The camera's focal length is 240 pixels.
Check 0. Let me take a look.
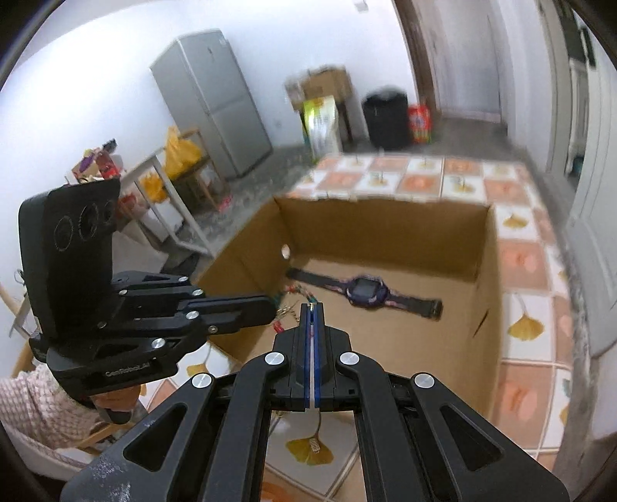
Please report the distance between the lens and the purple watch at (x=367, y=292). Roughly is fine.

Somewhere near 293 mm.

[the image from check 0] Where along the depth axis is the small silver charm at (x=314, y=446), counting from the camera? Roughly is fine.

187 mm.

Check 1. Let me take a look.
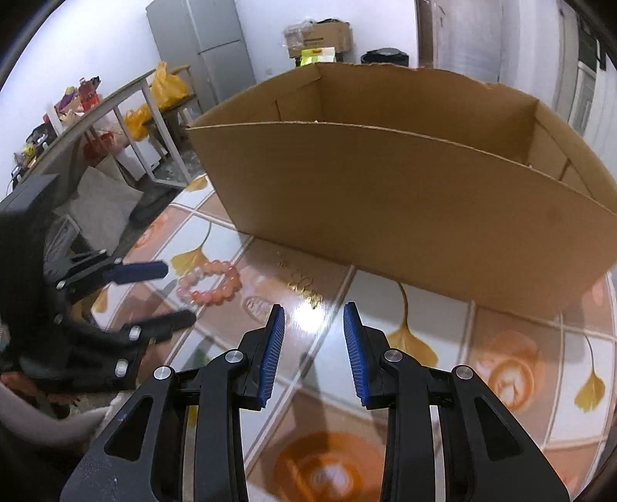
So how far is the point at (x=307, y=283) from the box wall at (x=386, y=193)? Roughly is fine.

Roughly 95 mm.

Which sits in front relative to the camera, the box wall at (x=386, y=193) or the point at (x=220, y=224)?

The box wall at (x=386, y=193), I think.

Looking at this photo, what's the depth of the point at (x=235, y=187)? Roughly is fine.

Looks like 162 mm.

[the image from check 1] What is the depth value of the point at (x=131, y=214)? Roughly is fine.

It's roughly 1133 mm from the lens.

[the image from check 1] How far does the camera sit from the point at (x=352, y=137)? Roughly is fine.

Around 89 mm.

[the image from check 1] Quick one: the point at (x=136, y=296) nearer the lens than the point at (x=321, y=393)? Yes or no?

No

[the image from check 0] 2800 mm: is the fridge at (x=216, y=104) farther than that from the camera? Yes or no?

No

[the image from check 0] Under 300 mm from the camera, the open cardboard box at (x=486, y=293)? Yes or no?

Yes

